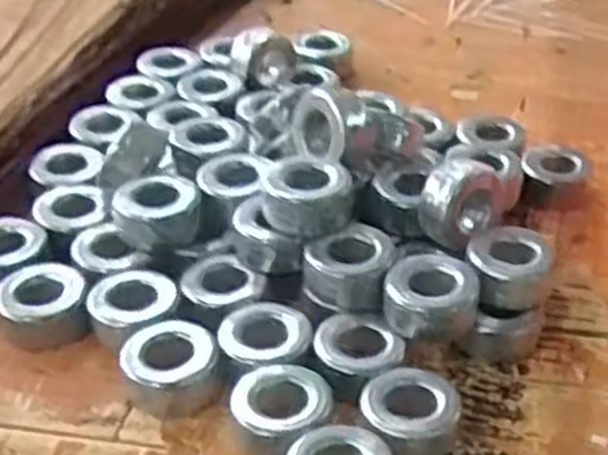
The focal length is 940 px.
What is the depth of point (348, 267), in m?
0.634
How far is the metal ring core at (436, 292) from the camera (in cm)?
62.6
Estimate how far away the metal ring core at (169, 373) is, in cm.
61.3
